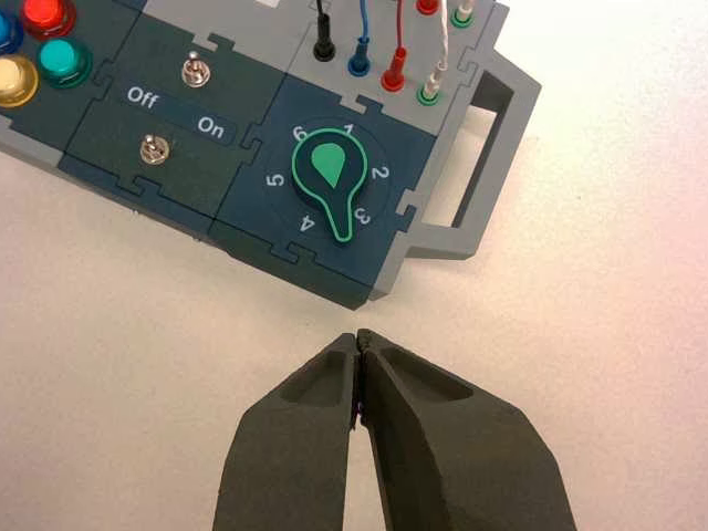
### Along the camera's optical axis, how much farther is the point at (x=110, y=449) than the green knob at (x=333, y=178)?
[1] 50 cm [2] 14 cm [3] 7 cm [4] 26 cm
3

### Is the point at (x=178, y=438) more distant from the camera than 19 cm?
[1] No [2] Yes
2

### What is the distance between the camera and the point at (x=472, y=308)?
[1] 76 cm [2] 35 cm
2

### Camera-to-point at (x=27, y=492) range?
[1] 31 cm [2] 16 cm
1

